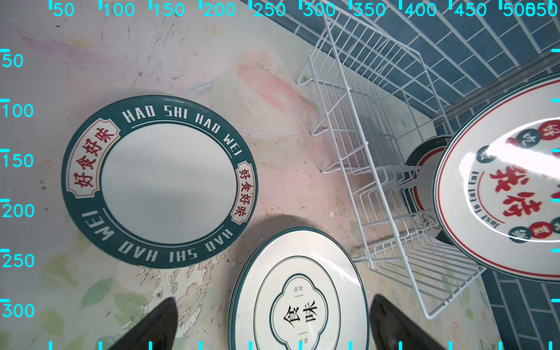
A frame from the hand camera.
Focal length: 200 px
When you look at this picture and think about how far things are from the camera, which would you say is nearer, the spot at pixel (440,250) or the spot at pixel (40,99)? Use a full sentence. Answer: Of the spot at pixel (440,250) and the spot at pixel (40,99), the shallower in depth is the spot at pixel (40,99).
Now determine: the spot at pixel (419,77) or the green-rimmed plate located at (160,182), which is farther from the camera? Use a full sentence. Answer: Of the spot at pixel (419,77) and the green-rimmed plate located at (160,182), the one farther from the camera is the spot at pixel (419,77).
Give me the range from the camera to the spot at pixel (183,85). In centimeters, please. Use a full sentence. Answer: The spot at pixel (183,85) lies at roughly 28.9 centimetres from the camera.
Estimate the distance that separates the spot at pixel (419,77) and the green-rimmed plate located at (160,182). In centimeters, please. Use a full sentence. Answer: The spot at pixel (419,77) and the green-rimmed plate located at (160,182) are 76.4 centimetres apart.
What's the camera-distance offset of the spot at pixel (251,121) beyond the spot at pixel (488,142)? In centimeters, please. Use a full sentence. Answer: Depth-wise, the spot at pixel (251,121) exceeds the spot at pixel (488,142) by 10.0 centimetres.
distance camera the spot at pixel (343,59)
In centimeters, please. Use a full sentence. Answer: The spot at pixel (343,59) appears at a camera distance of 54.2 centimetres.
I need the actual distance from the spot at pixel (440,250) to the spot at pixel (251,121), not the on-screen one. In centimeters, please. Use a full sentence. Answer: The spot at pixel (440,250) and the spot at pixel (251,121) are 54.2 centimetres apart.
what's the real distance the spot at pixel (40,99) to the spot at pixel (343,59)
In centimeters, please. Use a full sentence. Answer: The 3D distance between the spot at pixel (40,99) and the spot at pixel (343,59) comes to 60.7 centimetres.
